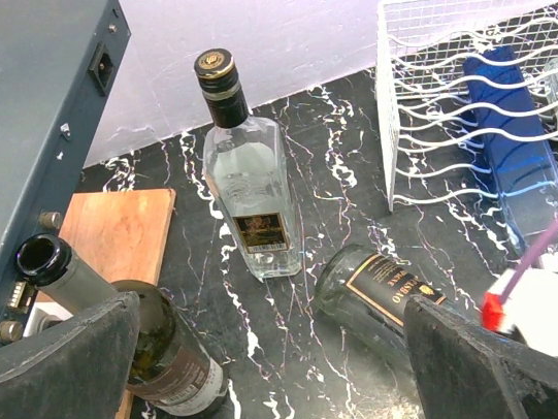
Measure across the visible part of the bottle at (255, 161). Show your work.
Physical size ≈ 6.9 cm
Opposite edges: (204, 171), (284, 156)
Apparent size = √((284 - 204)² + (171 - 156)²) = 81 px
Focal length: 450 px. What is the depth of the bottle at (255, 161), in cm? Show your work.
Distance from the camera = focal length · physical size / apparent size = 450 · 6.9 / 81 = 38.3 cm
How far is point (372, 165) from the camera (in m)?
0.591
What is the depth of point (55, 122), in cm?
26.7
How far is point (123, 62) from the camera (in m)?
0.570
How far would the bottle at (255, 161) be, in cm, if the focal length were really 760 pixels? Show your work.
Distance from the camera = focal length · physical size / apparent size = 760 · 6.9 / 81 = 64.7 cm
